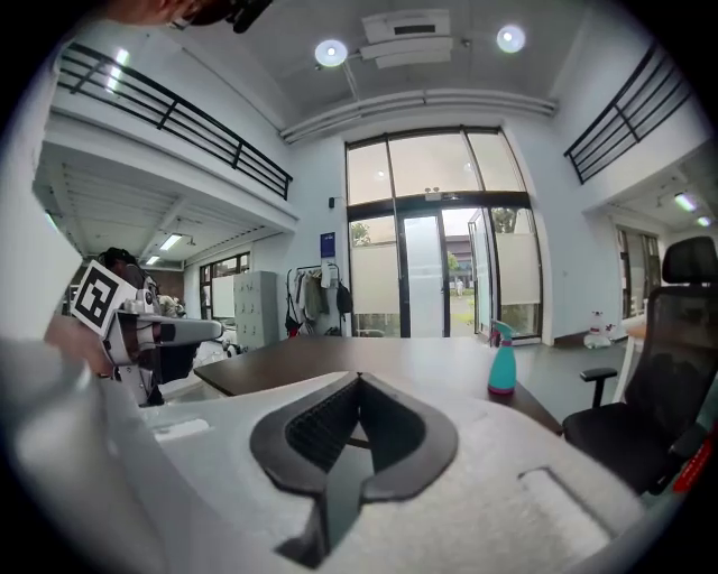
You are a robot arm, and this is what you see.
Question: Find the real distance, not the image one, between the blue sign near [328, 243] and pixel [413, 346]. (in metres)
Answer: 2.47 m.

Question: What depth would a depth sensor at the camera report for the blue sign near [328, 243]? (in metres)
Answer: 2.89 m.

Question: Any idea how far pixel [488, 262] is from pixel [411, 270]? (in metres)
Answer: 1.32 m.

